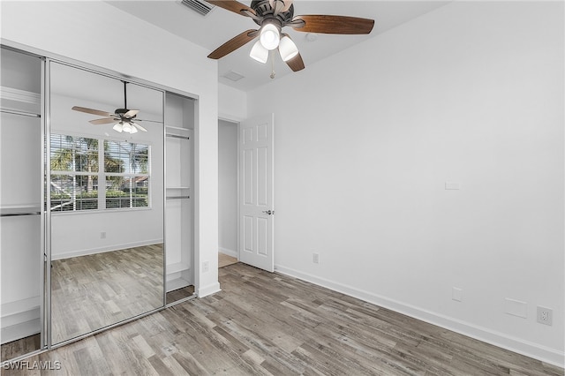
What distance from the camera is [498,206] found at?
7.14 ft

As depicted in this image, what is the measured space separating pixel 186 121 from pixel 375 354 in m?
3.13

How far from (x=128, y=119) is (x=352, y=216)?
2.68 m

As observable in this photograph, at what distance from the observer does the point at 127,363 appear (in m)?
1.93

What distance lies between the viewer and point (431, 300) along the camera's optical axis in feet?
8.29

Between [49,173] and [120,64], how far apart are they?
1.18m

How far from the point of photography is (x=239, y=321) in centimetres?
252

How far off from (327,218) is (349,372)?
1796mm

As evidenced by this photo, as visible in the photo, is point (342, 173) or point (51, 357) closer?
point (51, 357)

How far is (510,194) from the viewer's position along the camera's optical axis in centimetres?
212

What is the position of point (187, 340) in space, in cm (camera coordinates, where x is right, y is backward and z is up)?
(-83, -222, -134)

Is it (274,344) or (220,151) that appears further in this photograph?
(220,151)

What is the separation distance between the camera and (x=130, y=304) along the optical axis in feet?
8.45

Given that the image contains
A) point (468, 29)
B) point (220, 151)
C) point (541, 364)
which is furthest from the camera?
point (220, 151)

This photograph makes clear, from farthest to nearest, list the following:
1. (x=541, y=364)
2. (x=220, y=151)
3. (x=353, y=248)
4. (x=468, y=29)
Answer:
(x=220, y=151) > (x=353, y=248) > (x=468, y=29) > (x=541, y=364)

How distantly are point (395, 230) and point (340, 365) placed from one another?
4.80ft

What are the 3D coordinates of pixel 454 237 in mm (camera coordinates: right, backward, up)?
(1631, -2402, -474)

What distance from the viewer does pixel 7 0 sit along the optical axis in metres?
1.86

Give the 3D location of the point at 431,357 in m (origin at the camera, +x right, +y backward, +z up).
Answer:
(1.19, -2.03, -1.35)

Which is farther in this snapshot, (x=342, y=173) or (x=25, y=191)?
(x=342, y=173)

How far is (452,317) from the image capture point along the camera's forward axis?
7.88ft

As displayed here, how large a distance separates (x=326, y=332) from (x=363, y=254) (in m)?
1.04

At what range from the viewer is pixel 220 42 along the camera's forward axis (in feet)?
9.67
